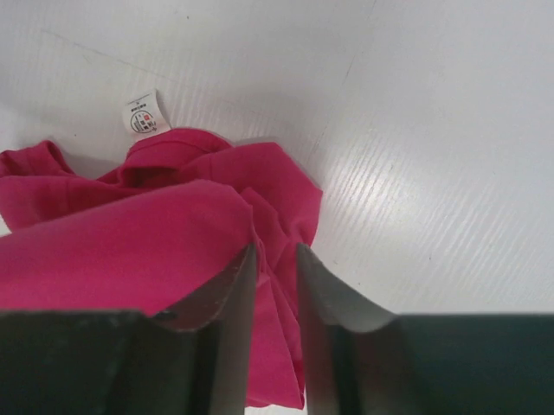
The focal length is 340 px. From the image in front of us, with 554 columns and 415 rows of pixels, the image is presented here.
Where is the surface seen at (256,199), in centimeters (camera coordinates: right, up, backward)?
(-1.2, 0.7, -19.3)

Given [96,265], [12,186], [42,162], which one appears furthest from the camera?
[42,162]

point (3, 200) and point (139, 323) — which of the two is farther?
point (3, 200)

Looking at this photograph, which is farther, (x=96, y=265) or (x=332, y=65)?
(x=332, y=65)

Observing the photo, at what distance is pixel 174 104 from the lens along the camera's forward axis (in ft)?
0.700

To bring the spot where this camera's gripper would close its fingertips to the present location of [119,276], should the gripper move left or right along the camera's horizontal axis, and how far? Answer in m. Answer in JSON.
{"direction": "left", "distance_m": 0.071}

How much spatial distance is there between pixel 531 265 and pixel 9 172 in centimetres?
34.3

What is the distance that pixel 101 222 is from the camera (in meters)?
0.153

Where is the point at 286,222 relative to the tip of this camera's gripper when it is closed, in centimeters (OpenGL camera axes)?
(0.7, 1.1, -5.5)

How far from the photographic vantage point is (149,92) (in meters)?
0.213

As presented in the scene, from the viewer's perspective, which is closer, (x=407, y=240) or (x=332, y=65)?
(x=332, y=65)

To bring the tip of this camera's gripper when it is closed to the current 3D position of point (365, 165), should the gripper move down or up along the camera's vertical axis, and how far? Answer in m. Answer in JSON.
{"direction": "up", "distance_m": 0.047}

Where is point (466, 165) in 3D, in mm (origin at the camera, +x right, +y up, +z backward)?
(117, 29, -208)

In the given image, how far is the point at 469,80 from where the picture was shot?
19.4cm

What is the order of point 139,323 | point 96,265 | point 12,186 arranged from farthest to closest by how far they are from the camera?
point 12,186 → point 96,265 → point 139,323

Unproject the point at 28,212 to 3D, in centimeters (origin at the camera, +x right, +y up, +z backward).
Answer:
(-14.2, 0.0, -19.0)

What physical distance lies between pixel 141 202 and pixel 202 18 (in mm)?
119

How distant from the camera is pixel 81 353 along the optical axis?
34mm

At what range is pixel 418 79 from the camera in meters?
0.196

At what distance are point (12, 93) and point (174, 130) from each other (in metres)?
0.112

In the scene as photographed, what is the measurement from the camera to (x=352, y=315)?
0.076 meters

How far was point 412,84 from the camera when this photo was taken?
0.197m

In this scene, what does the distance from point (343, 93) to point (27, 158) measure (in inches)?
8.11

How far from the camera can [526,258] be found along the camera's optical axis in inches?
8.72

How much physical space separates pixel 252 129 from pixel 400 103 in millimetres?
91

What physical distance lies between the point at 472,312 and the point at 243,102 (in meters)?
0.213

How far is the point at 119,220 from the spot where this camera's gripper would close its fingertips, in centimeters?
7.3
